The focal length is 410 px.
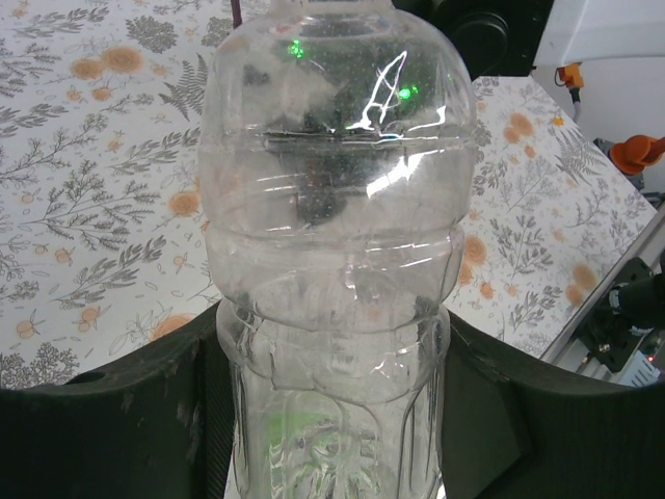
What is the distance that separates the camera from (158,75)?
0.48 m

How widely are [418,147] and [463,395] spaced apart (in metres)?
0.06

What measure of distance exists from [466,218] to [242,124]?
0.50 m

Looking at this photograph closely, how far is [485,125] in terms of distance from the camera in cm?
63.4

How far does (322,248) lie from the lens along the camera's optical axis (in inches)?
3.04

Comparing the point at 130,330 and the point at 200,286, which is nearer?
the point at 130,330

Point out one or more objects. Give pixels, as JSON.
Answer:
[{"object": "clear bottle", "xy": [338, 311]}]

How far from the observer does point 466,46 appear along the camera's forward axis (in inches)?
8.98

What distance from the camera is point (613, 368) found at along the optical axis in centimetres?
50.9

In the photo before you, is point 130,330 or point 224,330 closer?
point 224,330

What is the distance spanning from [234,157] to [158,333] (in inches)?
13.13

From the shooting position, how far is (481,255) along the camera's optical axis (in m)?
0.52

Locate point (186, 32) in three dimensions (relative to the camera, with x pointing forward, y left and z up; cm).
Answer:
(52.2, 18.4, 28.2)

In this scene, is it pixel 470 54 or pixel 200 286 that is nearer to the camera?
pixel 470 54

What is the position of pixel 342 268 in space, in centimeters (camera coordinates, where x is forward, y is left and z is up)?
(7.8, -0.3, -0.4)

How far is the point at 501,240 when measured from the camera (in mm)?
544

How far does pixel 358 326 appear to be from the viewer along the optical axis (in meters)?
0.08

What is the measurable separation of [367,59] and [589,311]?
23.23 inches
